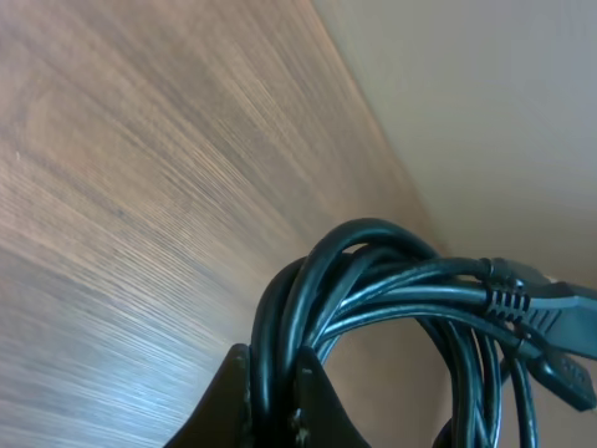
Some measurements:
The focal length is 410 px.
### If I'm looking through this camera, how far away is the spot at pixel (423, 66) (cm)? Tell me briefly.
The depth is 49.8cm.

### Which has the larger depth value, the spot at pixel (134, 382) or the spot at pixel (295, 21)? Tell me briefly.
The spot at pixel (295, 21), I'd say.

### How far is the spot at pixel (169, 133) from me, looking through this camera (cm)? Tell me briefly.
About 31.5cm.

### dist the spot at pixel (295, 21) to the spot at pixel (134, 382) (cm)? Tell me briefly.
About 38.8cm.

### For the spot at pixel (567, 197) and the spot at pixel (105, 354), how much farther from the camera is the first (cm)? Tell me briefly.
The spot at pixel (567, 197) is farther by 33.8cm.

### i need the depth for the spot at pixel (228, 387)
Give it in cm. Tell me briefly.
The depth is 7.1cm.

### Determine the distance from the spot at pixel (423, 66) to the spot at pixel (169, 133). Give it in cm. Tell me briefly.
The distance is about 33.4cm.

### Distance between the spot at pixel (567, 197) and the spot at pixel (228, 387) please
Give it in cm. Tell me briefly.
roughly 68.2cm

